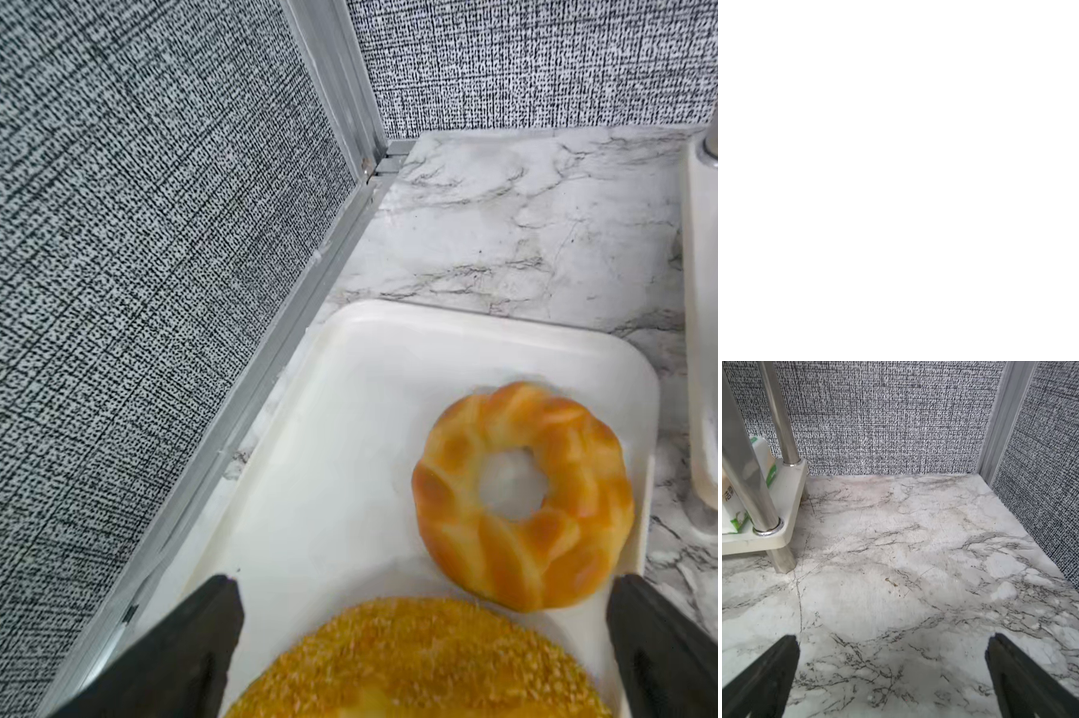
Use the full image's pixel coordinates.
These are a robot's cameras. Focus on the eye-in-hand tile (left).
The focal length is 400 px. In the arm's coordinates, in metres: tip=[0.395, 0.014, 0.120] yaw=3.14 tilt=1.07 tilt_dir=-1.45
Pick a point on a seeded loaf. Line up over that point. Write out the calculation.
Seeded loaf: at (412, 659)
Going straight down, the gripper lands at: (460, 615)
Gap right in the picture ≈ -0.015 m
Gap up in the picture ≈ -0.014 m
Picture right, in the arm's axes = (cos(yaw), sin(yaw)) = (cos(3.14), sin(3.14)) = (-1.000, 0.002)
Picture up, in the arm's axes = (-sin(yaw), cos(yaw)) = (-0.002, -1.000)
Move = gap right × picture right + gap up × picture up = -0.015 × (-1.000, 0.002) + (-0.014) × (-0.002, -1.000) = (0.015, 0.014) m
Target = tip + move = (0.395, 0.014) + (0.015, 0.014) = (0.410, 0.028) m
Length of the move = √(0.015² + 0.014²) = 0.021 m
Lined up before the move (within 0.02 m)? 0.021 ≥ 0.02, so no
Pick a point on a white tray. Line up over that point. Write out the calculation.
White tray: at (326, 436)
Going straight down, the gripper lands at: (460, 615)
Gap right in the picture ≈ -0.083 m
Gap up in the picture ≈ 0.097 m
Picture right, in the arm's axes = (cos(yaw), sin(yaw)) = (cos(3.14), sin(3.14)) = (-1.000, 0.002)
Picture up, in the arm's axes = (-sin(yaw), cos(yaw)) = (-0.002, -1.000)
Move = gap right × picture right + gap up × picture up = -0.083 × (-1.000, 0.002) + 0.097 × (-0.002, -1.000) = (0.083, -0.097) m
Target = tip + move = (0.395, 0.014) + (0.083, -0.097) = (0.478, -0.083) m
Length of the move = √(0.083² + (-0.097)²) = 0.128 m
Lined up before the move (within 0.02 m)? 0.128 ≥ 0.02, so no
